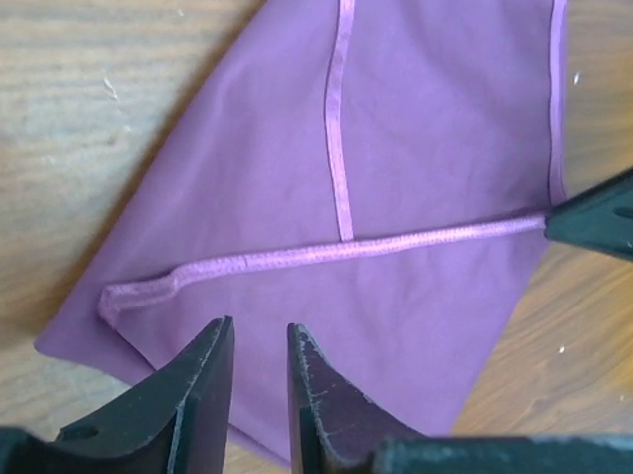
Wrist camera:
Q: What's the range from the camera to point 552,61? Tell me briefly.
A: I'd say 13.3 inches.
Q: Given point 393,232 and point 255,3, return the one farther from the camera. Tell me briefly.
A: Probably point 393,232.
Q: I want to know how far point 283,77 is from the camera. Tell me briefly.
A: Roughly 8.8 inches.
